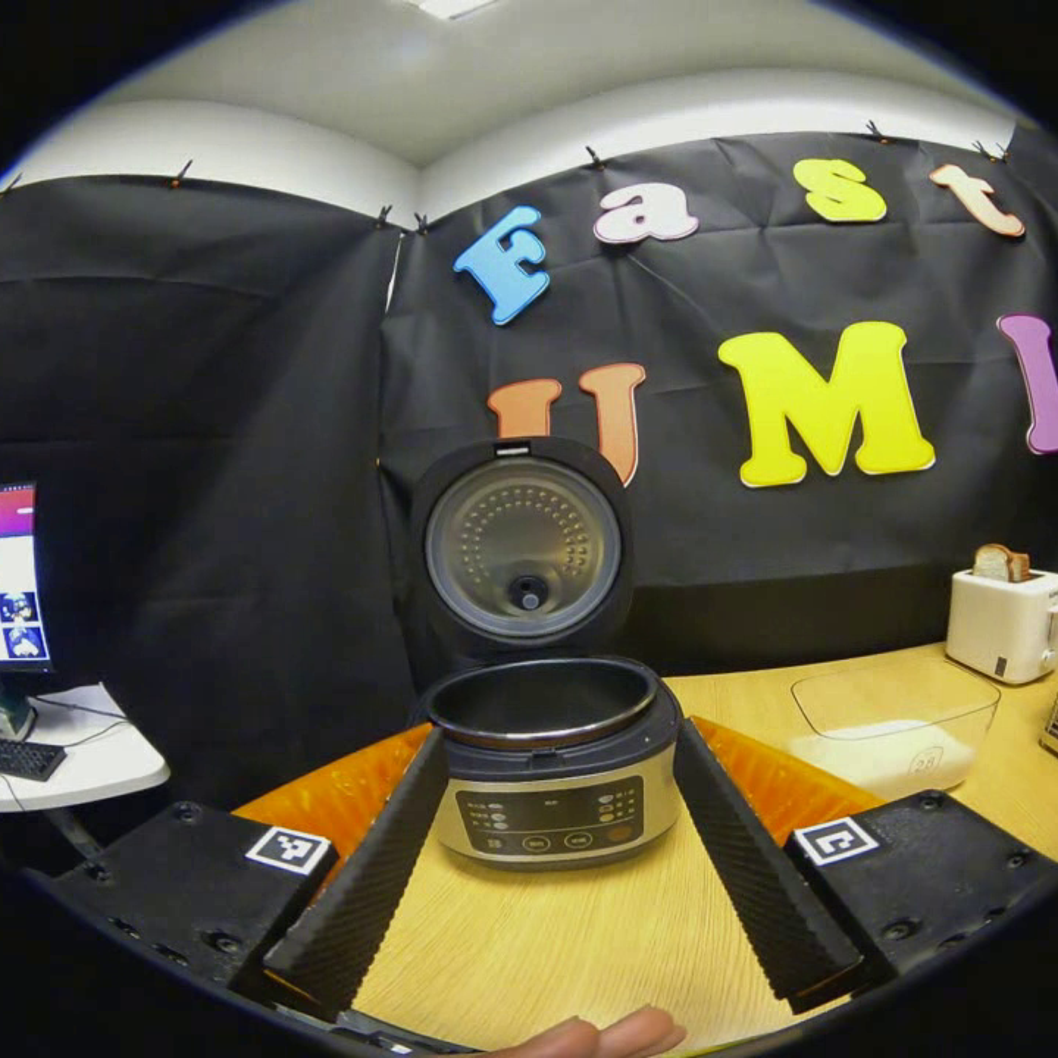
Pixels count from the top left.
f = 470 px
**Which is more close to camera, the rice cooker or the lid at (517, 512)?**
the rice cooker

**In the real world, how wide is the lid at (517, 512)? (in centimetres)**
18.9 centimetres

